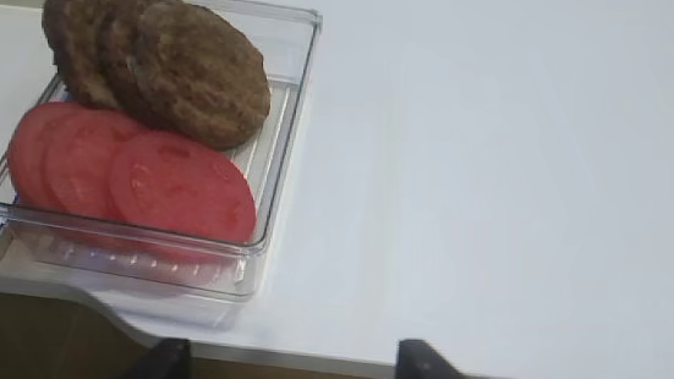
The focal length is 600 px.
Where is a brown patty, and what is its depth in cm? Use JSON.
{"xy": [199, 70], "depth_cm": 34.6}
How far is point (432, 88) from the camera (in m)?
0.414
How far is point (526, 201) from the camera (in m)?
0.358
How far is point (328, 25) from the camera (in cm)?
45.0
